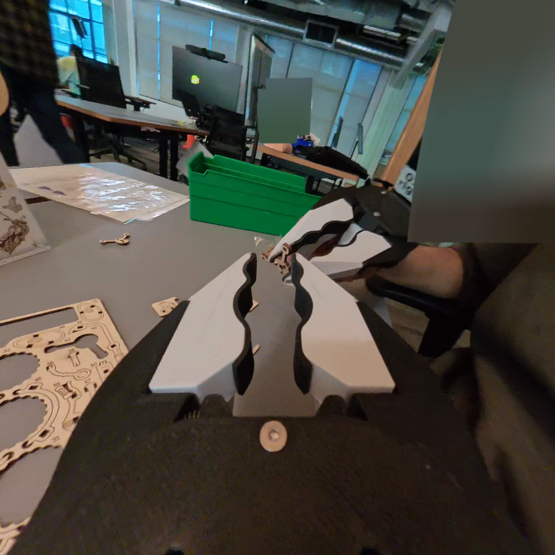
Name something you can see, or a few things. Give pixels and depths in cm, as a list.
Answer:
- punched wooden parts sheet (60, 360): 17.8 cm
- green bin (246, 198): 45.0 cm

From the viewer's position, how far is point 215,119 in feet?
9.221

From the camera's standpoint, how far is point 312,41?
482.4cm

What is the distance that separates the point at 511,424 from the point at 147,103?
18.428ft

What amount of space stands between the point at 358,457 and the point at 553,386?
0.240 metres

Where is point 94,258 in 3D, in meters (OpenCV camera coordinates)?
(-0.230, -0.024, 0.292)

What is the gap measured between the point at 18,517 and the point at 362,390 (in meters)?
0.181

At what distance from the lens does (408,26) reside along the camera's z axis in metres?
3.568

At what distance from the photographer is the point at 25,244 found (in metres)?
0.262

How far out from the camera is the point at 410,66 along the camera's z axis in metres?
3.947

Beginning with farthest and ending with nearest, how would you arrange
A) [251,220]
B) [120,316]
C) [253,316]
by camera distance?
[251,220]
[253,316]
[120,316]

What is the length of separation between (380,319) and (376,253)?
12.4 centimetres

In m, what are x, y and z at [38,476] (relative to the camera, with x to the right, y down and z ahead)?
(-0.131, 0.109, 0.127)

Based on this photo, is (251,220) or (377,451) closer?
(377,451)

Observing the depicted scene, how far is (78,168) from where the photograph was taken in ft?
1.794

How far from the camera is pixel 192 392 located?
0.206 feet

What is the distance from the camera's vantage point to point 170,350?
7.4 cm

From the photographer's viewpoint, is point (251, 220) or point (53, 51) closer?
point (251, 220)
